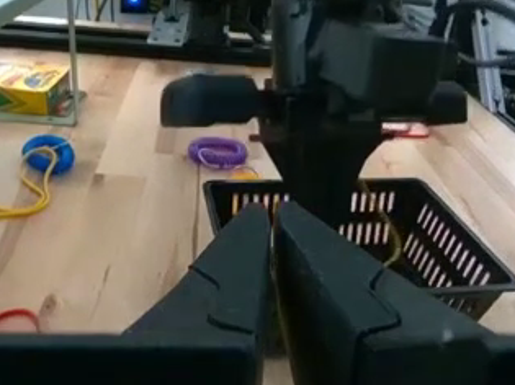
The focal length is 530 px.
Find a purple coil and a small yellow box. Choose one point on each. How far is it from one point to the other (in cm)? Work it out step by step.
Purple coil: pixel (213, 150), depth ≈ 49.8 cm
Small yellow box: pixel (17, 88), depth ≈ 53.9 cm
Gap in the image plane ≈ 21.0 cm
Depth gap = 53.9 − 49.8 = 4.1 cm
Distance = √(gap in the image plane² + depth gap²) = √(21.0² + 4.1²) = 21.4 cm
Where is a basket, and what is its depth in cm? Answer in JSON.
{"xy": [445, 263], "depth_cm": 32.9}
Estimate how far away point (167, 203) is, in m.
0.420
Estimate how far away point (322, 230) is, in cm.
9.0
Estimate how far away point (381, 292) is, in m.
0.067
